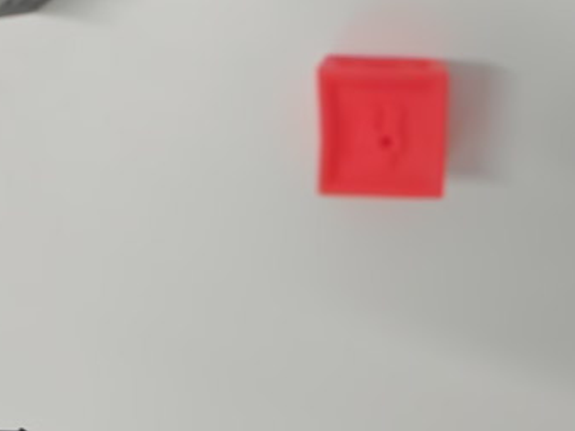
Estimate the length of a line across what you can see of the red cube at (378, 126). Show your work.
Physical span ≈ 5.2 cm
Opposite edges: (322, 125), (446, 129)
Span in pixels = sqrt((446 - 322)^2 + (129 - 125)^2) = 124 px
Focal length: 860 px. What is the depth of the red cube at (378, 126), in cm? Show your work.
Distance = focal length * physical span / span in pixels = 860 * 5.2 / 124 = 36.1 cm
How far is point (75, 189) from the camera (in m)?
0.41
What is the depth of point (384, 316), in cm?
43.1
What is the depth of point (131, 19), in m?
0.39
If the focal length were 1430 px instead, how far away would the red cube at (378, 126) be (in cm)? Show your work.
Distance = focal length * physical span / span in pixels = 1430 * 5.2 / 124 = 60.0 cm
